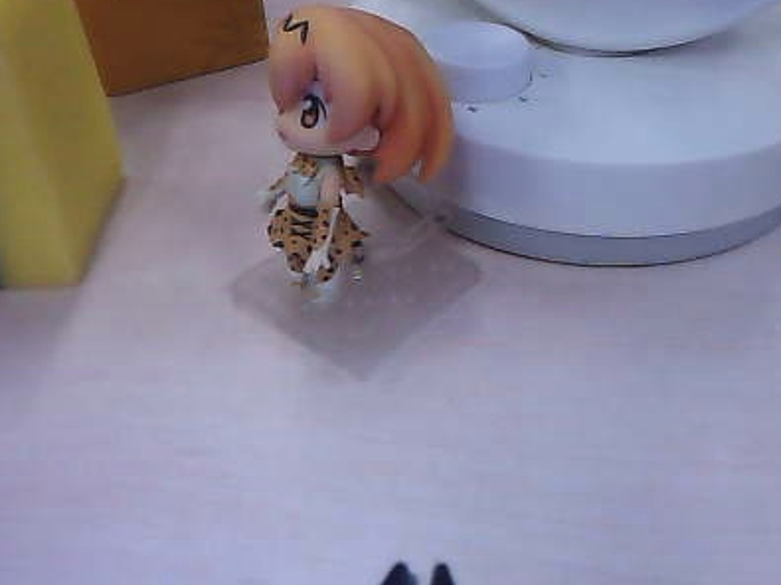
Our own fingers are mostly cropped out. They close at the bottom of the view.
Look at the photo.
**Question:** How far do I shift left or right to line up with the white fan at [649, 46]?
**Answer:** 59 mm right

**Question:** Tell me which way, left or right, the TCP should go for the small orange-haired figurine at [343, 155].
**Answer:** left

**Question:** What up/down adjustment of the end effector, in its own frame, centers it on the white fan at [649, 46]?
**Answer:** 39 mm down

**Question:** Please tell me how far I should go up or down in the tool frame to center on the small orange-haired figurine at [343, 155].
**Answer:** 43 mm down

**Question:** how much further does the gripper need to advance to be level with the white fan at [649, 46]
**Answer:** roughly 262 mm

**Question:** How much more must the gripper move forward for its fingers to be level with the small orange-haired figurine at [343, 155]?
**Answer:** roughly 178 mm

